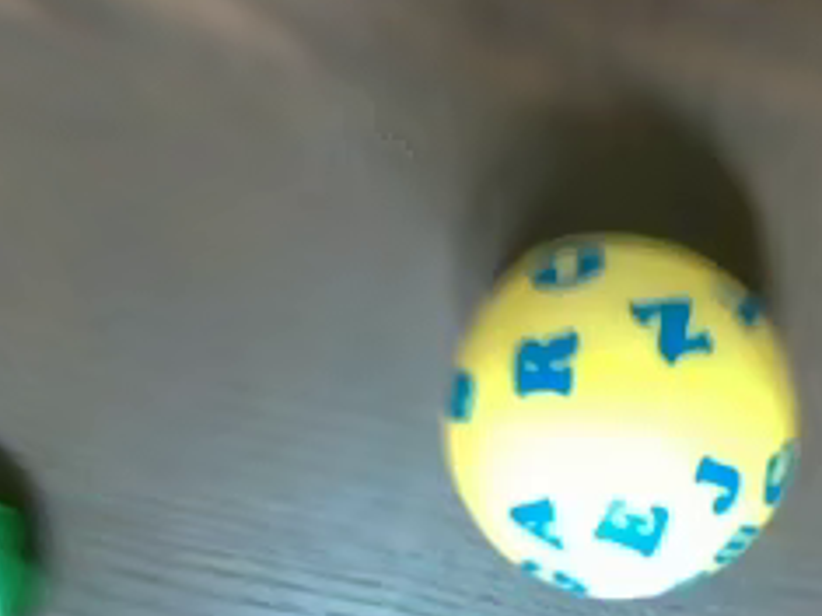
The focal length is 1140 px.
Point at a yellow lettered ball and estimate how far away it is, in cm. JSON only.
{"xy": [624, 397], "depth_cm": 18.6}
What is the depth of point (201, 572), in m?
0.252
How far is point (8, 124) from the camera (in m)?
0.244
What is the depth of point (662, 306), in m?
0.192
